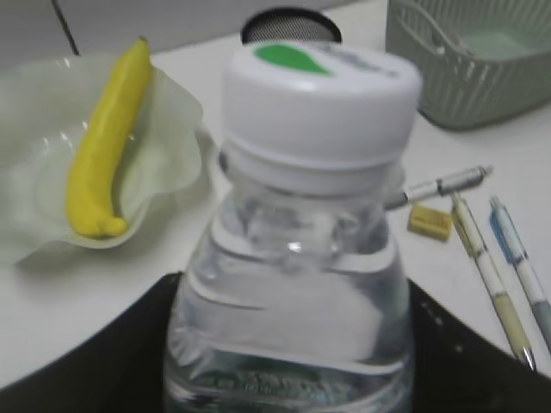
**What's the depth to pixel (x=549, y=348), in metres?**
0.290

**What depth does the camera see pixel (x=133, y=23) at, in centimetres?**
45.8

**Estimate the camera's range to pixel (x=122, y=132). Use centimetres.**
36.5

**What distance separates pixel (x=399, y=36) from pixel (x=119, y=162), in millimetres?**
286

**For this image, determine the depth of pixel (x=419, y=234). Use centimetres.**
34.3

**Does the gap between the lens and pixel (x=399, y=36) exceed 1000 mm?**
nope

